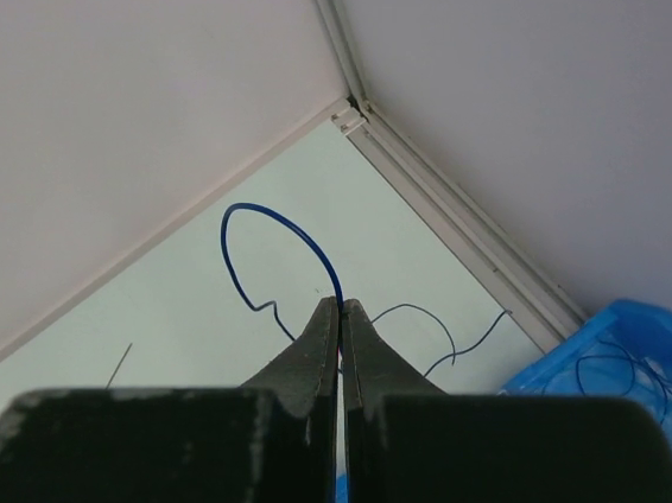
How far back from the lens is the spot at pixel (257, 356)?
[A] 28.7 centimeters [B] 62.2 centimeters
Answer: B
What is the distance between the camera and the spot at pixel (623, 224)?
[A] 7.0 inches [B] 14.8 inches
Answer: B
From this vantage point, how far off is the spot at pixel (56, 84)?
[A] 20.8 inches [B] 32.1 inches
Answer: A
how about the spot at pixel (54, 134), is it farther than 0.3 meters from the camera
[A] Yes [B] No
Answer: A
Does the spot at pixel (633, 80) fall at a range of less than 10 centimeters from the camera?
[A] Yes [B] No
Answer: B
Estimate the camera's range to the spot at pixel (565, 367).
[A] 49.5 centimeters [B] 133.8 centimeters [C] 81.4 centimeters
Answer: A
